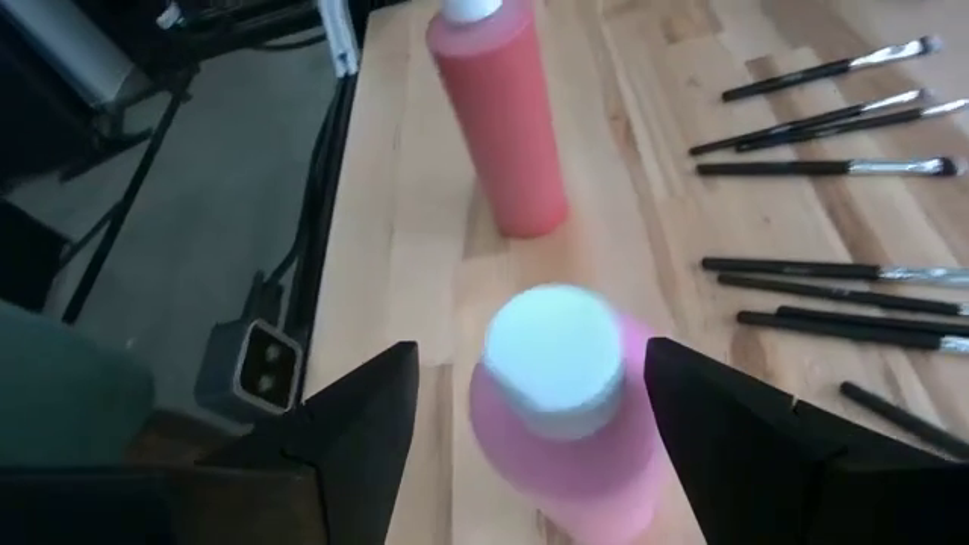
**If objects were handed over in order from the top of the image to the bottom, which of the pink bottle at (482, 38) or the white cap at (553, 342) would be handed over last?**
The white cap

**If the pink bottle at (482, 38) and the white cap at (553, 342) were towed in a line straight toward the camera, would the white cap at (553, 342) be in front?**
Yes

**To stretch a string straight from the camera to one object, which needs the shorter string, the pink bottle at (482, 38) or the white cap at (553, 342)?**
The white cap

